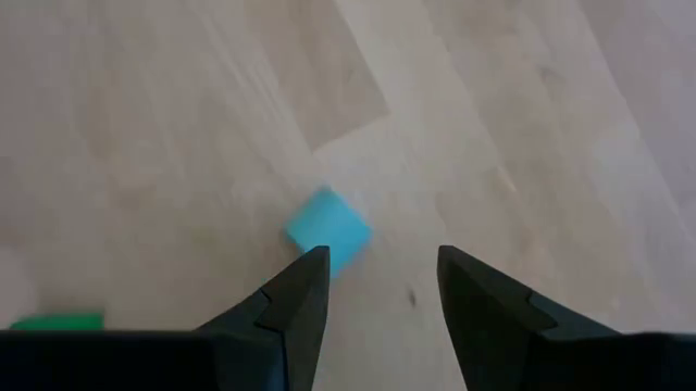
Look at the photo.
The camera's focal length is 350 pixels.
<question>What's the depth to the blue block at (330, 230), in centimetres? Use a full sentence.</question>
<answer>Along the camera's viewing axis, the blue block at (330, 230) is 16 cm out.</answer>
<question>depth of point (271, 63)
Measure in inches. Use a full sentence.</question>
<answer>In this image, the depth of point (271, 63) is roughly 7 in.</answer>
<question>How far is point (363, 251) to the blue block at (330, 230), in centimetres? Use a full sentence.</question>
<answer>The actual distance between point (363, 251) and the blue block at (330, 230) is close to 3 cm.</answer>
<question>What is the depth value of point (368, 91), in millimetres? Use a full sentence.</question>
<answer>Point (368, 91) has a depth from the camera of 187 mm.</answer>
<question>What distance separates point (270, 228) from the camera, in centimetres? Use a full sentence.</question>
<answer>In this image, the depth of point (270, 228) is roughly 17 cm.</answer>
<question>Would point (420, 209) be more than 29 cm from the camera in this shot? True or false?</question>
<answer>False</answer>
